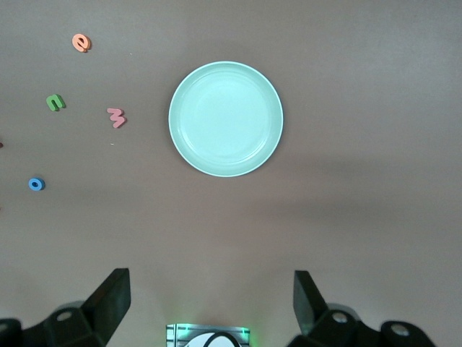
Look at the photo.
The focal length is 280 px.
From the end effector fingertips to the green plate seen at [226, 118] it is 374 mm.
